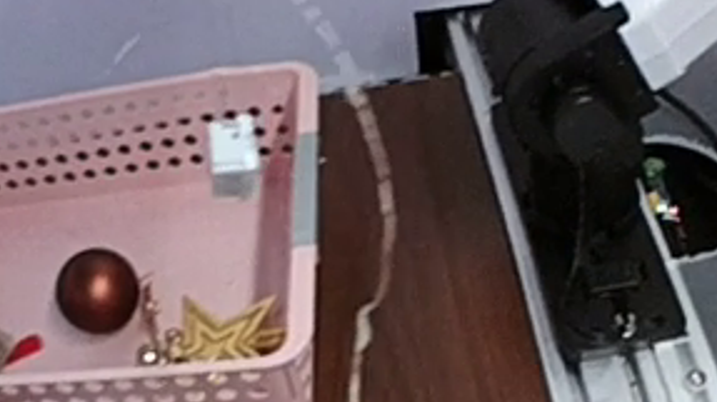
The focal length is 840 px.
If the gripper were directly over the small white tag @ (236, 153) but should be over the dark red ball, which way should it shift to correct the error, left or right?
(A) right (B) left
B

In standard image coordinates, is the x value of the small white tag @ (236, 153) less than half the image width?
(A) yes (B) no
A

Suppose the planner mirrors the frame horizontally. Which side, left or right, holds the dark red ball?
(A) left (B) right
B

